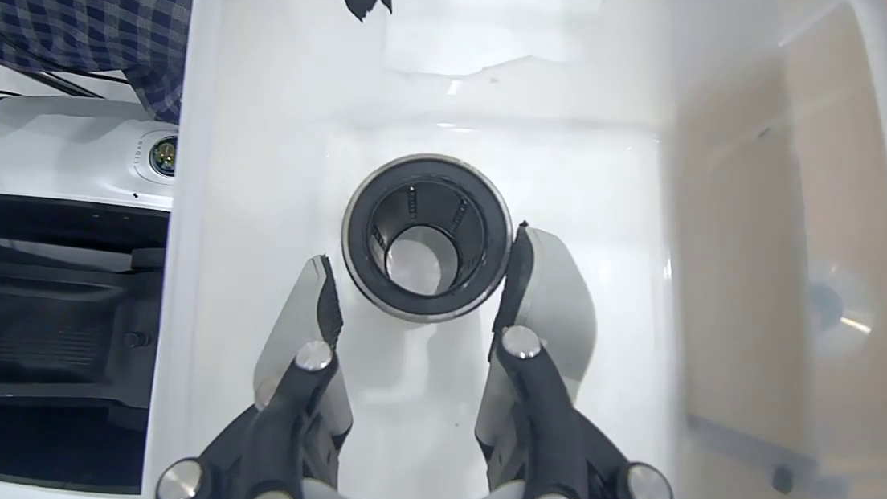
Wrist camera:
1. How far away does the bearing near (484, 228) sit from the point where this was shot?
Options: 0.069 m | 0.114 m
0.114 m
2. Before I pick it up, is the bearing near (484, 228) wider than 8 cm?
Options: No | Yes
No
